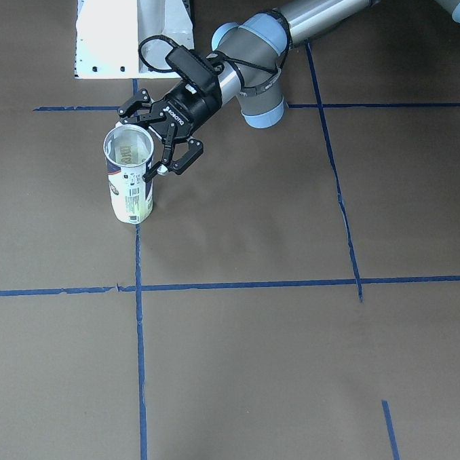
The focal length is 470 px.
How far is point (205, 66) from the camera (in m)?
0.663
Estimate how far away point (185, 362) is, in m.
0.783
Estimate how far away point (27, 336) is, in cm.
79.1
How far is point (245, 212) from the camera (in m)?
0.908
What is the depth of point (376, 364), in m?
0.794
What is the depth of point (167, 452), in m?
0.726
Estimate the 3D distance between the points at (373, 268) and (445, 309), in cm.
14.0
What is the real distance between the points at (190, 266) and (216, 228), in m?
0.093
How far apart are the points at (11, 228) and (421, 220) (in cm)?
79.1
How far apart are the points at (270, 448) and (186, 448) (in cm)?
13.2
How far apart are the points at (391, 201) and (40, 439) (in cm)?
77.5
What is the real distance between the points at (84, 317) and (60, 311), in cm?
4.4
